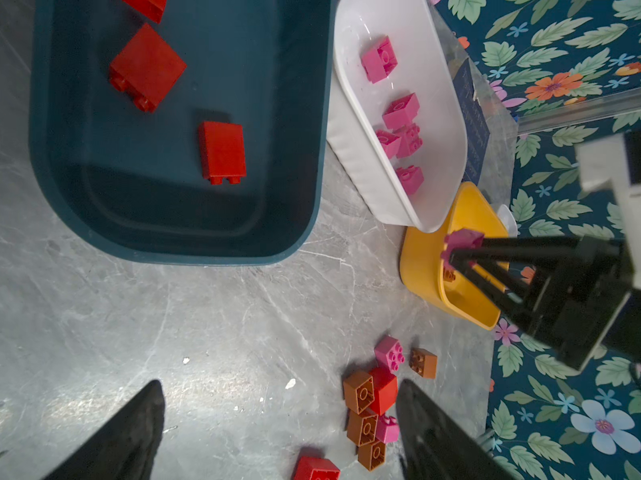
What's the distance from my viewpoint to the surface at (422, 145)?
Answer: I'd say 40.1 centimeters.
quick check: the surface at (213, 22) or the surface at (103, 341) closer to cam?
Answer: The surface at (103, 341) is closer.
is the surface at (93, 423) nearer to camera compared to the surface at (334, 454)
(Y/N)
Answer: Y
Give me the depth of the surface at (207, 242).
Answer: That's 20.2 centimeters.
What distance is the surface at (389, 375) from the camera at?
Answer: Approximately 35.8 centimeters.
